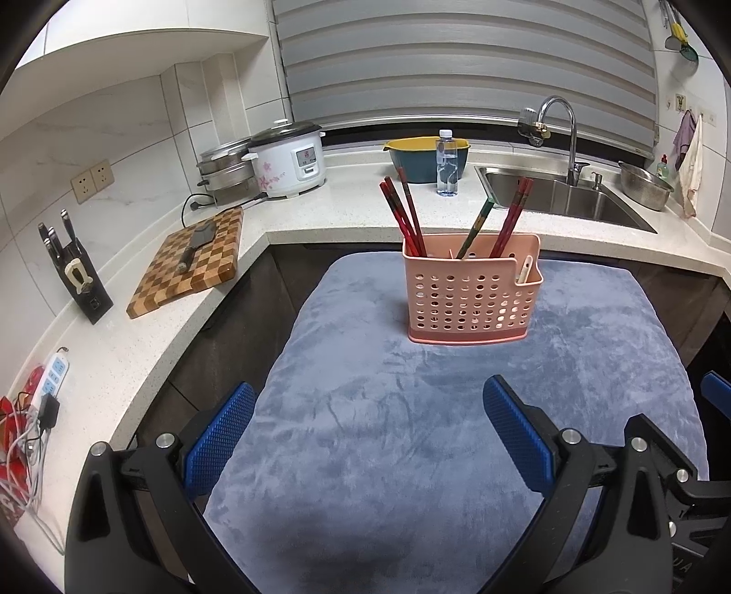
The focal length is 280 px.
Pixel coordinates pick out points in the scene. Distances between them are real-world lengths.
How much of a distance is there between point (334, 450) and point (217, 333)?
382mm

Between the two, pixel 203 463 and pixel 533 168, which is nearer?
pixel 203 463

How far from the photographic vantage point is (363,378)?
1.198 ft

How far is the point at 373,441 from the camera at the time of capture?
292 mm

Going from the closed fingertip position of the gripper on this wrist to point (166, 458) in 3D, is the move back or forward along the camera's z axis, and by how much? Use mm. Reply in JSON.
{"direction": "back", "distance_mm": 74}

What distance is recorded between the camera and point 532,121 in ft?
1.995

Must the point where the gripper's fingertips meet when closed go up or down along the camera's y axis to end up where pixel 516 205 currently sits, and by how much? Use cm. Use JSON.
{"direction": "up", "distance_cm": 14.9}

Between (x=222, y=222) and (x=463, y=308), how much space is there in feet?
2.246

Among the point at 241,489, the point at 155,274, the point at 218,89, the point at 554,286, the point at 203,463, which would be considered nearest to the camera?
the point at 203,463

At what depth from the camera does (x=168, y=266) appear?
559mm

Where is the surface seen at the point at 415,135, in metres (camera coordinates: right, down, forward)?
(0.200, -0.660, 1.001)

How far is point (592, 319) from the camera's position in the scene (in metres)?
0.356

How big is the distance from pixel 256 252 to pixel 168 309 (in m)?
0.253

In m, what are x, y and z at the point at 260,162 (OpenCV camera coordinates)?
(-0.328, -0.415, 0.758)

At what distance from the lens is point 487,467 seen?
0.796 ft

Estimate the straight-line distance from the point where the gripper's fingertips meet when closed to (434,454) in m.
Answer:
0.209

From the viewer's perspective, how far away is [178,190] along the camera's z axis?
0.922 m

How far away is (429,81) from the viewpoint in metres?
0.805

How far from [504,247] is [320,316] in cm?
31.0

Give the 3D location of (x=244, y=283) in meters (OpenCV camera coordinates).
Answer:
(-0.285, -0.030, 0.615)

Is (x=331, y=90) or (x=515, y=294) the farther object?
(x=331, y=90)

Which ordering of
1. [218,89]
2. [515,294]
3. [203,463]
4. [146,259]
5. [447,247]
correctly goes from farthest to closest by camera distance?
[218,89] > [146,259] > [447,247] > [515,294] > [203,463]

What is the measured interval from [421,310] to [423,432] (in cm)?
15.7

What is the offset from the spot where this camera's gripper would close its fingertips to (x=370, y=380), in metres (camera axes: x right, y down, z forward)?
(0.006, 0.076, 0.229)

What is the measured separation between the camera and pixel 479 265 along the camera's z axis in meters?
0.301

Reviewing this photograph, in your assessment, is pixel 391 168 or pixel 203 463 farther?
pixel 391 168

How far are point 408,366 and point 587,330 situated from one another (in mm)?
299
